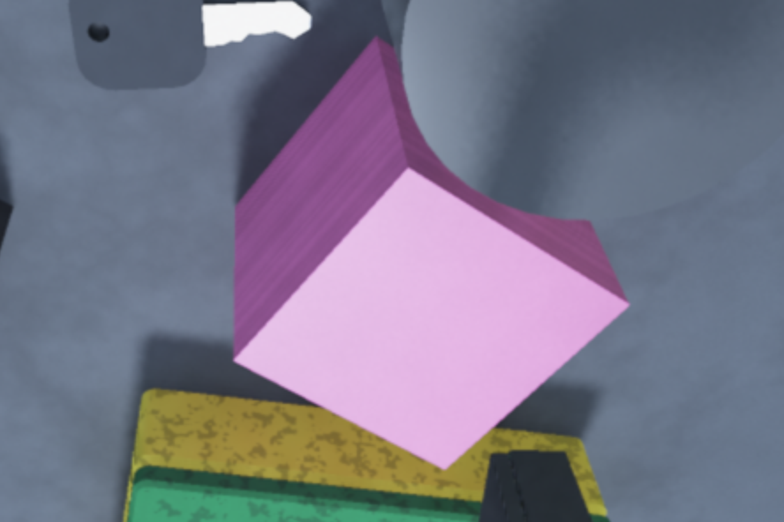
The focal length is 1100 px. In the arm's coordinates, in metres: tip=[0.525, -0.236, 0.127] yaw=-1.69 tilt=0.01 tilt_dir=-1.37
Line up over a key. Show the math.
Key: at (161, 23)
Going straight down, the gripper lands at: (186, 57)
Gap right in the image ≈ -0.004 m
Gap up in the image ≈ 0.007 m
Image right, in the arm's axes = (cos(yaw), sin(yaw)) = (cos(-1.69), sin(-1.69)) = (-0.119, -0.993)
Image up, in the arm's axes = (-sin(yaw), cos(yaw)) = (0.993, -0.119)
Move = gap right × image right + gap up × image up = -0.004 × (-0.119, -0.993) + 0.007 × (0.993, -0.119) = (0.007, 0.003) m
Target = tip + move = (0.525, -0.236) + (0.007, 0.003) = (0.532, -0.233) m
Length of the move = √(0.007² + 0.003²) = 0.008 m
Lined up before the move (within 0.02 m)? 0.008 < 0.02, so yes
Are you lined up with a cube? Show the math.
Cube: at (405, 277)
Going straight down, the gripper lands at: (186, 57)
Gap right in the image ≈ 0.036 m
Gap up in the image ≈ -0.018 m
Image right, in the arm's axes = (cos(yaw), sin(yaw)) = (cos(-1.69), sin(-1.69)) = (-0.119, -0.993)
Image up, in the arm's axes = (-sin(yaw), cos(yaw)) = (0.993, -0.119)
Move = gap right × image right + gap up × image up = 0.036 × (-0.119, -0.993) + (-0.018) × (0.993, -0.119) = (-0.022, -0.034) m
Target = tip + move = (0.525, -0.236) + (-0.022, -0.034) = (0.503, -0.270) m
Length of the move = √((-0.022)² + (-0.034)²) = 0.040 m
Lined up (within 0.02 m)? 0.040 ≥ 0.02, so no
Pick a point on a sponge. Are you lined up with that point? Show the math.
Sponge: at (306, 512)
Going straight down, the gripper lands at: (186, 57)
Gap right in the image ≈ 0.024 m
Gap up in the image ≈ -0.092 m
Image right, in the arm's axes = (cos(yaw), sin(yaw)) = (cos(-1.69), sin(-1.69)) = (-0.119, -0.993)
Image up, in the arm's axes = (-sin(yaw), cos(yaw)) = (0.993, -0.119)
Move = gap right × image right + gap up × image up = 0.024 × (-0.119, -0.993) + (-0.092) × (0.993, -0.119) = (-0.094, -0.013) m
Target = tip + move = (0.525, -0.236) + (-0.094, -0.013) = (0.431, -0.249) m
Length of the move = √((-0.094)² + (-0.013)²) = 0.095 m
Lined up (within 0.02 m)? 0.095 ≥ 0.02, so no
